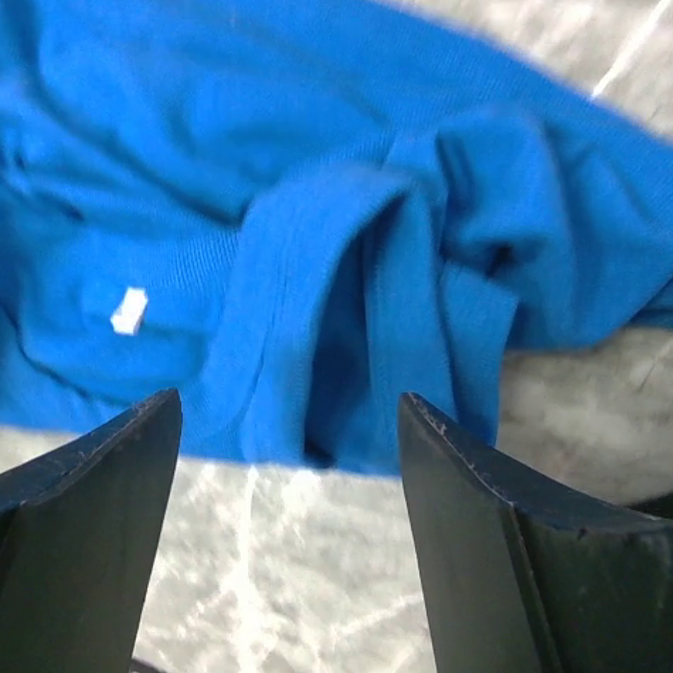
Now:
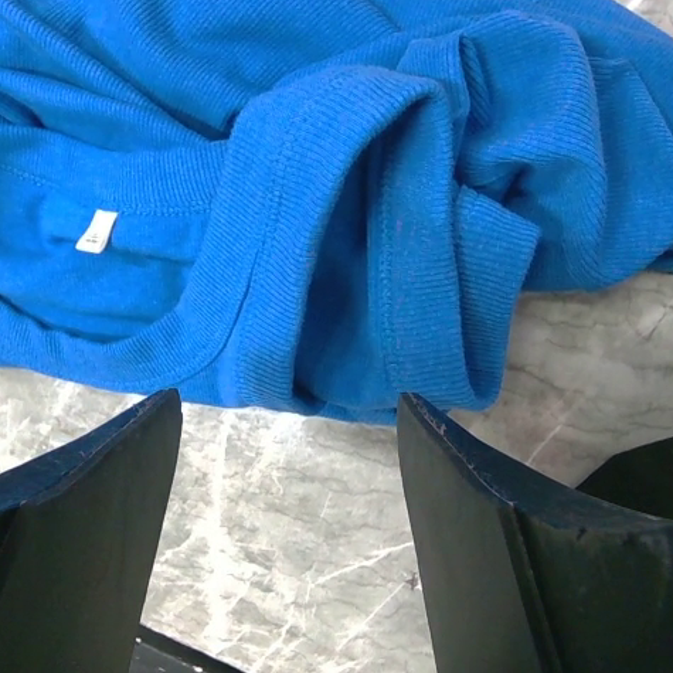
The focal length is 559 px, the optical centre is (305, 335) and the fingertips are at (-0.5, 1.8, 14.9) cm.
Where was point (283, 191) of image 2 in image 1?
[287, 274]
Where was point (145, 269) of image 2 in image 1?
[173, 342]
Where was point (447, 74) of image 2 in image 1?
[426, 168]
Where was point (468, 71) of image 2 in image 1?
[445, 164]
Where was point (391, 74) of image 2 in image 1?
[374, 175]
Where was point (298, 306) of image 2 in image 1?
[305, 371]
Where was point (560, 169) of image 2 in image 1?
[535, 242]
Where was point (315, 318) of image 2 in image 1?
[322, 384]
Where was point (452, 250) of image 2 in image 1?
[439, 319]
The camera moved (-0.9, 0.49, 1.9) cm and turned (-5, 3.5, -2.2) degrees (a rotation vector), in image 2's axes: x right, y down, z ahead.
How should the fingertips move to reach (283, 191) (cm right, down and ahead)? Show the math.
In image 1: (287, 274)
Lens distortion: small
Corrected for the turn = (287, 274) rotated by (5, -3.5, 2.2) degrees = (256, 222)
Shift in y = 222 - 191 = 31 px
Pixels from centre = 222 - 335 = -113 px
Depth = (focal length · move down - pixels from centre · move ahead) / shift = (559 · 0.49 - (-113) · 1.9) / 31 = (273.91 - (-214.7)) / 31 = 488.61 / 31 = 15.8 cm
Right of the camera = (x - centre x) · depth / focal length = (283 - 305) · 15.8 / 559 = -0.6 cm
Down from the camera = (y - centre y) · depth / focal length = (191 - 335) · 15.8 / 559 = -4.1 cm
Offset = (right, down, depth) - fingertips = (-0.6, -4.1, 15.8) - (-0.5, 1.8, 14.9) = (-0.1, -5.9, 0.9) cm
Between the fingers? no
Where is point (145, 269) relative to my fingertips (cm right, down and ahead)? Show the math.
In image 1: (173, 342)
Lens distortion: small
Corrected for the turn = (173, 342) rotated by (5, -3.5, 2.2) degrees = (137, 287)
Shift in y = 287 - 269 = 18 px
Pixels from centre = 287 - 335 = -48 px
Depth = (focal length · move down - pixels from centre · move ahead) / shift = (559 · 0.49 - (-48) · 1.9) / 18 = (273.91 - (-91.2)) / 18 = 365.11 / 18 = 20.3 cm
Right of the camera = (x - centre x) · depth / focal length = (145 - 305) · 20.3 / 559 = -5.8 cm
Down from the camera = (y - centre y) · depth / focal length = (269 - 335) · 20.3 / 559 = -2.4 cm
Offset = (right, down, depth) - fingertips = (-5.8, -2.4, 20.3) - (-0.5, 1.8, 14.9) = (-5.3, -4.2, 5.4) cm
Between the fingers? no
